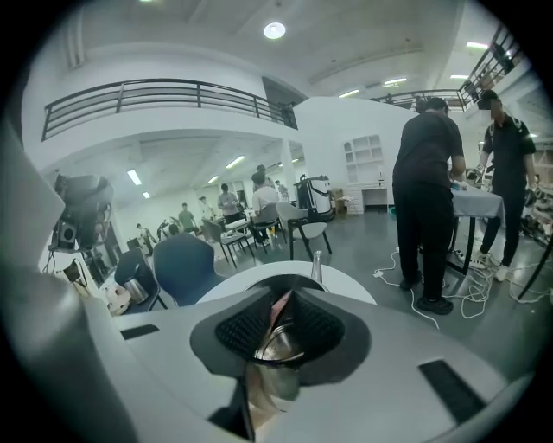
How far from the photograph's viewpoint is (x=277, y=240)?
283.0cm

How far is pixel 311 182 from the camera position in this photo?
10.336 ft

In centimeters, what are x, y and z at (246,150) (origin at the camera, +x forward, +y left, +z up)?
(453.0, 117.0, 278.3)

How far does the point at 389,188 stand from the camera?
2.849 m

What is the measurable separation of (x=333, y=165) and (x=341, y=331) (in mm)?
4456

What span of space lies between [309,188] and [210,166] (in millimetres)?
4081

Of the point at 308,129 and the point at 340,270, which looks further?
the point at 308,129

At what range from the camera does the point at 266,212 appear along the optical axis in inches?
83.71

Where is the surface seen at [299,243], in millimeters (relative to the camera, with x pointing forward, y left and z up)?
(2378, -403, -357)

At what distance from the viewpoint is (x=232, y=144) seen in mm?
3652

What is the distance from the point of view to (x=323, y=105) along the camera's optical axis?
3.209 metres

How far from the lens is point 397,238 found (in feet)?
5.585

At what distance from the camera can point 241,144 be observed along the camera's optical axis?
387.9cm

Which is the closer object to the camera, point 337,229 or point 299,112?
point 337,229

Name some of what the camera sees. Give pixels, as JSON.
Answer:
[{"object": "pink tea bag", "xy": [278, 309]}, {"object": "kettle", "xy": [274, 353]}]

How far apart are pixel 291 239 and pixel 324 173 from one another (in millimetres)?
3440

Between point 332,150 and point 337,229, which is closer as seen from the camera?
point 337,229

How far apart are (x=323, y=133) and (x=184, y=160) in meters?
4.546
